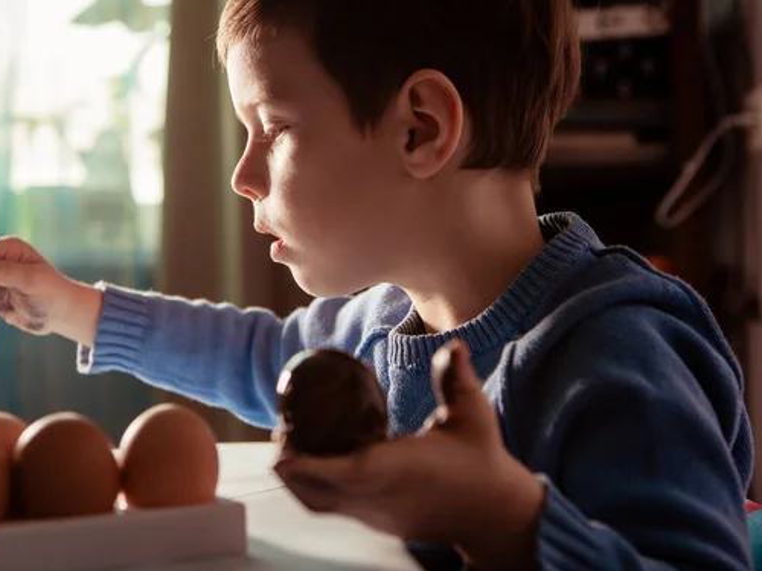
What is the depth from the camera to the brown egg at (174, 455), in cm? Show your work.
Edges: (166, 403), (166, 507)
Real size parallel to the image plane ≈ 5.7 cm
Size in pixels = 507 − 403 = 104 px
Focal length ≈ 1070 px
Depth = focal length × real size / size in pixels = 1070 × 5.7 / 104 = 58.6 cm
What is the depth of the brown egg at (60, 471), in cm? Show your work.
Edges: (13, 472), (119, 472)
Real size parallel to the image plane ≈ 5.5 cm
Size in pixels = 119 − 13 = 106 px
Depth = focal length × real size / size in pixels = 1070 × 5.5 / 106 = 55.5 cm
